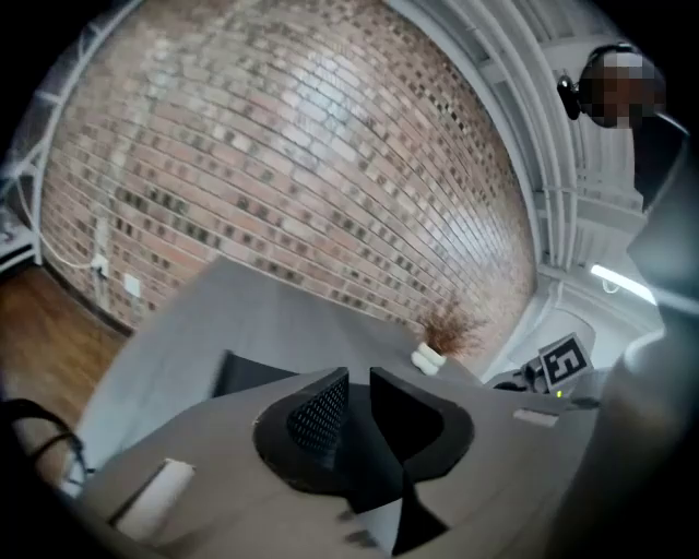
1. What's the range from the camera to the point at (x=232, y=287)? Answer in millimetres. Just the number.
335
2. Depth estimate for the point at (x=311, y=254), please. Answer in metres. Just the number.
0.66
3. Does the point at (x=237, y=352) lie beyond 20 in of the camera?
No.
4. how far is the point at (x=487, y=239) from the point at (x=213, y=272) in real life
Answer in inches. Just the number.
62
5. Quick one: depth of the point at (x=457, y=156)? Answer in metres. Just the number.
0.71
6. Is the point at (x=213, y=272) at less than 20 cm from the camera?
No.
